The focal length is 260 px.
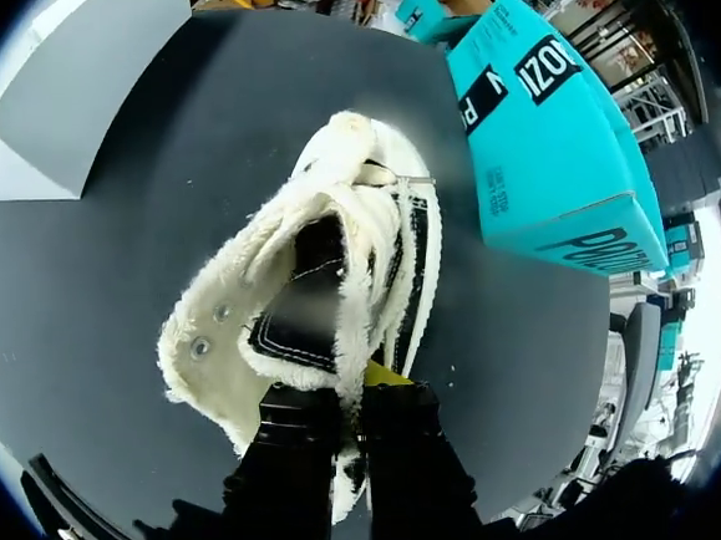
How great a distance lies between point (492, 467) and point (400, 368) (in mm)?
212

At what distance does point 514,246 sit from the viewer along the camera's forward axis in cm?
22.9

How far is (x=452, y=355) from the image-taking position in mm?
206

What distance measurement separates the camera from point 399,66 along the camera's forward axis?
0.241 m

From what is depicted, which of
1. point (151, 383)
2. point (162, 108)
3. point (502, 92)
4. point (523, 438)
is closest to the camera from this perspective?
point (151, 383)

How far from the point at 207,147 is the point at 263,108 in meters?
0.059

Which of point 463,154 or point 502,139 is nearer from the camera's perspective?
point 502,139

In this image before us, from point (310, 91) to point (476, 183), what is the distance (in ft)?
0.607

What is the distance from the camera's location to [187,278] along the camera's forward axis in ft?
0.501

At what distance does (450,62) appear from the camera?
0.263 m

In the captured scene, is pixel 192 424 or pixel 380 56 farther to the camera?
pixel 380 56

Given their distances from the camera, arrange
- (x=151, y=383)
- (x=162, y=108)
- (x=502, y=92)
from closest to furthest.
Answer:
1. (x=151, y=383)
2. (x=162, y=108)
3. (x=502, y=92)

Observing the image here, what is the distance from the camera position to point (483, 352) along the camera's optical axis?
21.7 cm

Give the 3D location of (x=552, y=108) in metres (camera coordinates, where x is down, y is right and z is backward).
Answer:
(-0.125, 0.152, -0.136)

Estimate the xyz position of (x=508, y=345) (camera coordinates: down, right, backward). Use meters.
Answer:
(0.077, 0.151, -0.229)

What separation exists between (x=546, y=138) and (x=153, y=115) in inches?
13.20

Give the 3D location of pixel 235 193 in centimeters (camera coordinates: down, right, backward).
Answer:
(-5.6, -9.1, -17.1)

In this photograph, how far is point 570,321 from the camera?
0.277 meters

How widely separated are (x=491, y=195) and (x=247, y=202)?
20.9 centimetres

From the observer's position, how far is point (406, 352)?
162 mm

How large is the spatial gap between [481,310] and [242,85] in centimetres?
30.6

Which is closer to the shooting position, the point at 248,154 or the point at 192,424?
the point at 192,424

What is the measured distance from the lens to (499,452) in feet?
0.702
